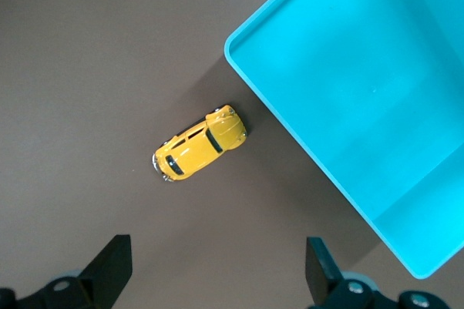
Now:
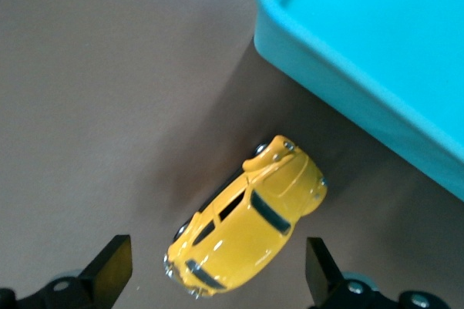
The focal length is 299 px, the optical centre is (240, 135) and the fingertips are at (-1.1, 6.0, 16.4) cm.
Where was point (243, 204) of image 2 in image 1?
[201, 134]
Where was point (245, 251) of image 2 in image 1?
[197, 157]
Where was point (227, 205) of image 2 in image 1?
[193, 133]
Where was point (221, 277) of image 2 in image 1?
[183, 167]
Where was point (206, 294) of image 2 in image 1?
[170, 179]
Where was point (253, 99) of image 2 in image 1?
[219, 82]
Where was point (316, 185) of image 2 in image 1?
[240, 134]
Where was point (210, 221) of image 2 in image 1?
[182, 139]
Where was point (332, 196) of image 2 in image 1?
[249, 143]
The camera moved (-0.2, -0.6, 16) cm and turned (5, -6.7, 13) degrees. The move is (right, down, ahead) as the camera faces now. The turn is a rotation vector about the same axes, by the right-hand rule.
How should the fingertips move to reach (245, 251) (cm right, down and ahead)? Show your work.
In image 1: (197, 157)
Lens distortion: small
With the camera's turn undone = (197, 157) rotated by (-5, 6.7, -13) degrees = (241, 188)
Shift in y = 188 - 251 = -63 px
Pixels from centre = 188 - 135 = 53 px
Depth = (focal length · move down - pixels from centre · move ahead) / shift = (299 · (-0.6) - 53 · 16) / (-63) = (-179.4 - 848) / (-63) = -1027.4 / (-63) = 16.3 cm
Right of the camera = (x - centre x) · depth / focal length = (245 - 240) · 16.3 / 299 = 0.3 cm
Down from the camera = (y - centre y) · depth / focal length = (251 - 135) · 16.3 / 299 = 6.3 cm
Offset = (right, down, depth) - fingertips = (0.3, 6.3, 16.3) - (-1.1, 6.0, 16.4) = (1.4, 0.3, -0.1) cm
Between the fingers? yes
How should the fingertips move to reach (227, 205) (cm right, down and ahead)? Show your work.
In image 1: (193, 133)
Lens distortion: small
With the camera's turn undone = (193, 133) rotated by (-5, 6.7, -13) degrees = (232, 165)
Shift in y = 165 - 205 = -40 px
Pixels from centre = 165 - 135 = 30 px
Depth = (focal length · move down - pixels from centre · move ahead) / shift = (299 · (-0.6) - 30 · 16) / (-40) = (-179.4 - 480) / (-40) = -659.4 / (-40) = 16.5 cm
Right of the camera = (x - centre x) · depth / focal length = (227 - 240) · 16.5 / 299 = -0.7 cm
Down from the camera = (y - centre y) · depth / focal length = (205 - 135) · 16.5 / 299 = 3.9 cm
Offset = (right, down, depth) - fingertips = (-0.7, 3.9, 16.5) - (-1.1, 6.0, 16.4) = (0.4, -2.1, 0.1) cm
Between the fingers? no
